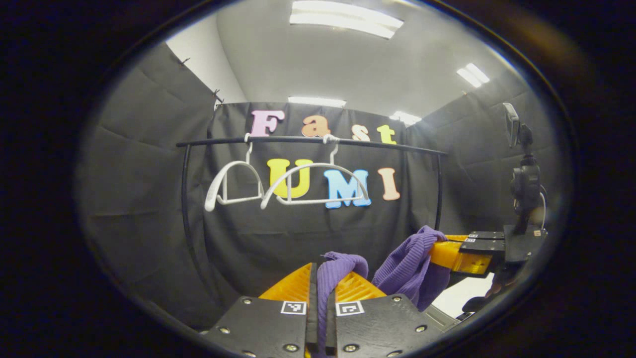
Prompt: Measure the straight-line distance from the black rail @ (307, 140) to the surface at (295, 225).
Response: 74.0 centimetres.

Prompt: How far back from the lens is the black rail @ (307, 140)?
Response: 41.3 centimetres.

Prompt: Is the surface at (372, 116) farther from the camera than the surface at (346, 205)?
Response: Yes.

Prompt: How far back from the lens is the surface at (273, 94)?
Response: 249.2 centimetres.

Prompt: Could you estimate how far the surface at (295, 225) is from the camera?
Response: 98.5 centimetres.

Prompt: Camera-to-surface at (287, 95) range?
Response: 254.5 centimetres.

